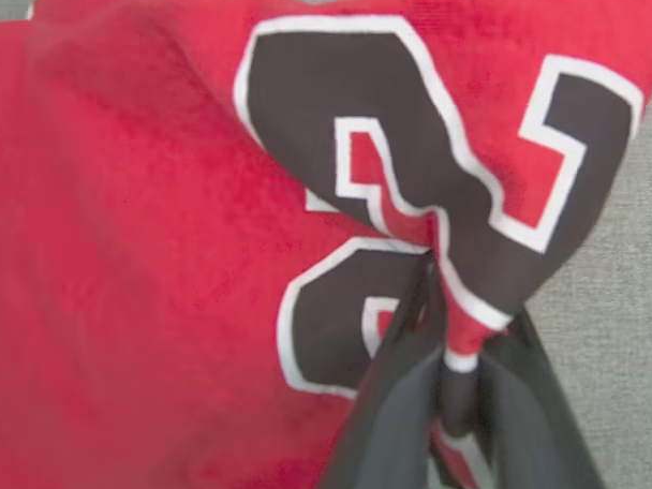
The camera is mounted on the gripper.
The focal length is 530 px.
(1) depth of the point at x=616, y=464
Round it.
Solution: 0.19 m
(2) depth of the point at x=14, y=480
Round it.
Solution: 0.20 m
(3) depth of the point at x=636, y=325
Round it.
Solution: 0.19 m
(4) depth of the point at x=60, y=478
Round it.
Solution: 0.19 m
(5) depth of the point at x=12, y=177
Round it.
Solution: 0.20 m
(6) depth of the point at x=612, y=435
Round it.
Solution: 0.19 m
